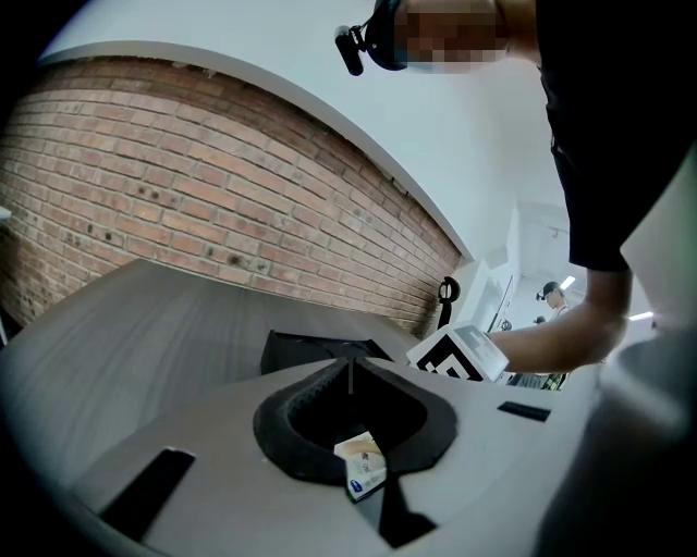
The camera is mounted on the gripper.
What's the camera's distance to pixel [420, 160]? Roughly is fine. approx. 61 cm
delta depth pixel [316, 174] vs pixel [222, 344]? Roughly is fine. approx. 29 cm
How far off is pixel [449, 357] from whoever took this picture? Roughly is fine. approx. 13 cm
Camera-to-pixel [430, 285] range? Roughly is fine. approx. 118 cm
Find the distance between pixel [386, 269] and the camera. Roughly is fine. approx. 88 cm
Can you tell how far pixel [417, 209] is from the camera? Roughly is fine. approx. 87 cm
